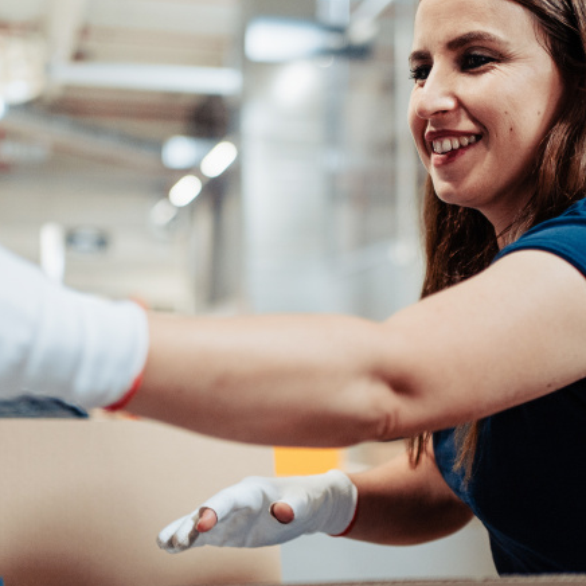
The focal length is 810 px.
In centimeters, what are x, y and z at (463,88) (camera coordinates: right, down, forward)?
(20, -24, 97)

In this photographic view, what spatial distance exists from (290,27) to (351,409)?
18.0 ft

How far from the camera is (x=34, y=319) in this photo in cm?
47

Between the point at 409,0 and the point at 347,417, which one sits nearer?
the point at 347,417

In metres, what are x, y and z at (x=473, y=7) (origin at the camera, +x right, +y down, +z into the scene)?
(0.21, -0.33, 0.97)

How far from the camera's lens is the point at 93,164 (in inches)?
479

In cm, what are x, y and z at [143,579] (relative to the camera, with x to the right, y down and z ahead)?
(-19, 37, 103)

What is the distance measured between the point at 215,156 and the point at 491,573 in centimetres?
888

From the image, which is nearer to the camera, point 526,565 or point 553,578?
point 553,578

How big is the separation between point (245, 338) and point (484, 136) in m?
0.55

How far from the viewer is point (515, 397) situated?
0.61 metres

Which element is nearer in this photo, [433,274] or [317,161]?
[433,274]

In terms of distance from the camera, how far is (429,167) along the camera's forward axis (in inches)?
42.2

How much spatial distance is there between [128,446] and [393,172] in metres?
4.47

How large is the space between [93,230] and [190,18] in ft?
14.6

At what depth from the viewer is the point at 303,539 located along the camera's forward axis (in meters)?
1.48

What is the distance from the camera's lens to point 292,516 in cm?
95

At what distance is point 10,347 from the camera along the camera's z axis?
0.46m

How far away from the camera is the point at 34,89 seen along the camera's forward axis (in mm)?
4847

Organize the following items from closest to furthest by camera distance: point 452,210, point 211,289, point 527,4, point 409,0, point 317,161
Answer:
1. point 527,4
2. point 452,210
3. point 409,0
4. point 317,161
5. point 211,289

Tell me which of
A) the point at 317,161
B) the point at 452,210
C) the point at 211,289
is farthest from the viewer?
the point at 211,289

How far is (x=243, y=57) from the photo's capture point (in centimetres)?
576

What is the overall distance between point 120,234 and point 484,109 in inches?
472
